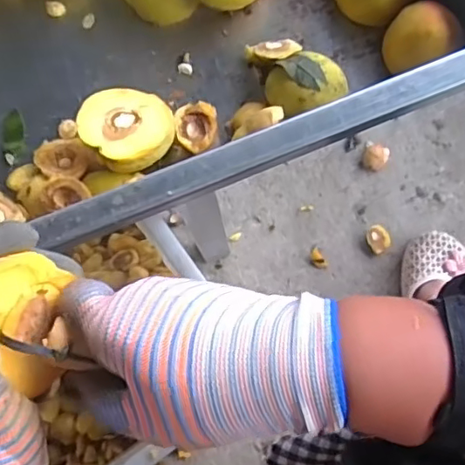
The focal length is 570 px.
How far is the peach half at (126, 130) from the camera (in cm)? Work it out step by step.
Opposite edges: (77, 132), (176, 132)
Actual size ≈ 7.0 cm
Size in the image = 176 - 77 = 99 px
Depth = focal length · actual size / size in the image = 570 · 7.0 / 99 = 40.3 cm
